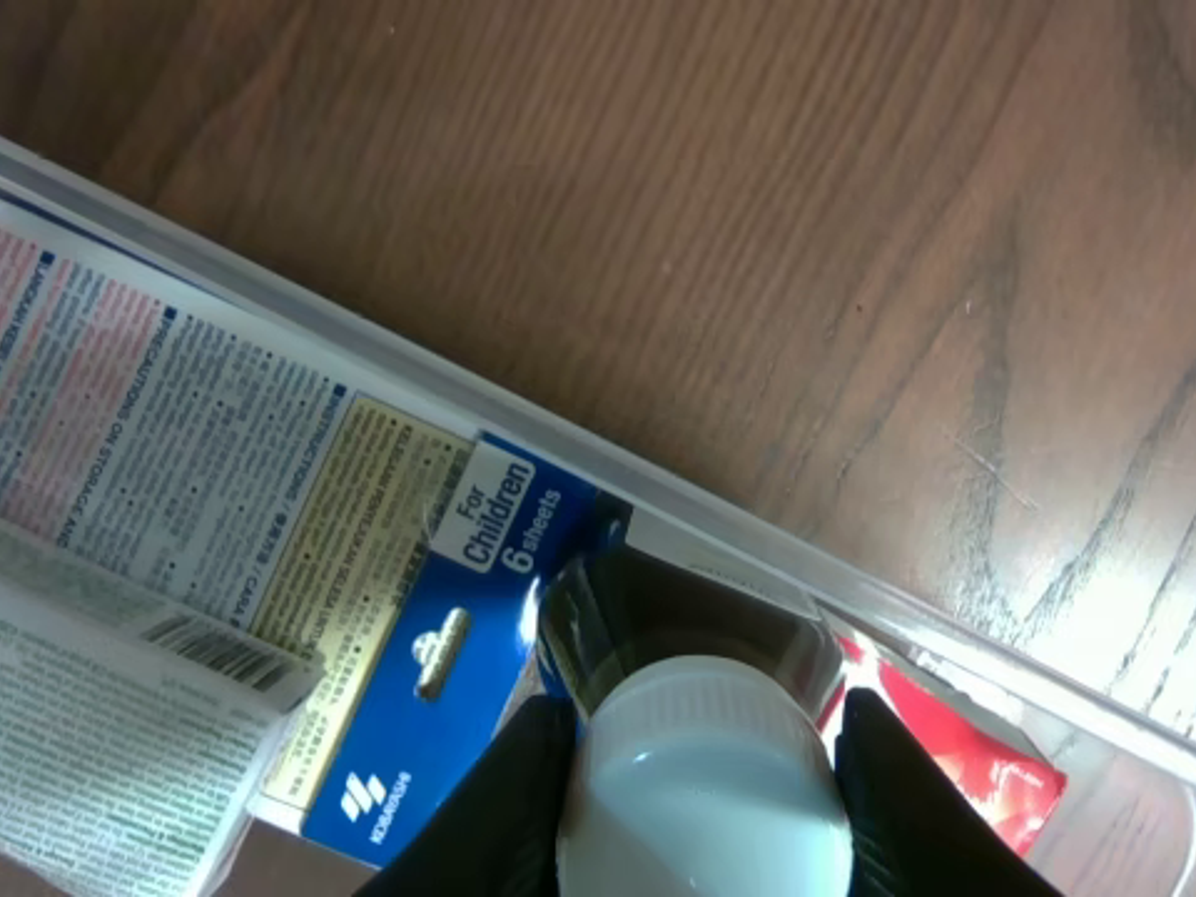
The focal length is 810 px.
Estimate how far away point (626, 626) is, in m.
0.104
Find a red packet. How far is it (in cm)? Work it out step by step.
Location: (992, 763)
Opposite edges: (869, 649), (1045, 817)
Apparent size = sqrt((1045 - 869)**2 + (817 - 649)**2) = 243 px
True size ~ 5.5 cm
Distance from the camera = focal length * true size / apparent size = 810 * 5.5 / 243 = 18.3 cm
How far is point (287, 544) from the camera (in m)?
0.173
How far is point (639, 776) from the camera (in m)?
0.074
